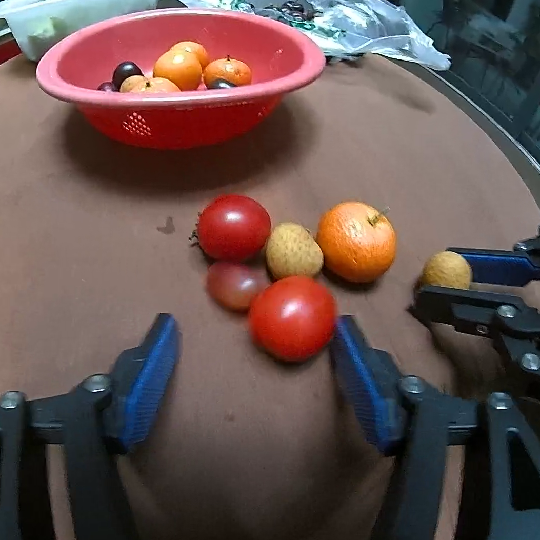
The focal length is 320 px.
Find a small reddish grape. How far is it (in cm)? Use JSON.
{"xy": [232, 283], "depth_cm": 13.1}
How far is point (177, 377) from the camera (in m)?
0.115
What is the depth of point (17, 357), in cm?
10.4
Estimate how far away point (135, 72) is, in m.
0.210
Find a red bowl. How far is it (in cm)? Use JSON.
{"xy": [285, 61], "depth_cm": 21.1}
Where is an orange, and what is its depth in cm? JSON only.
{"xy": [357, 237], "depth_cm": 13.4}
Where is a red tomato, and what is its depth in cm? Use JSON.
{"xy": [291, 318], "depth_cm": 10.8}
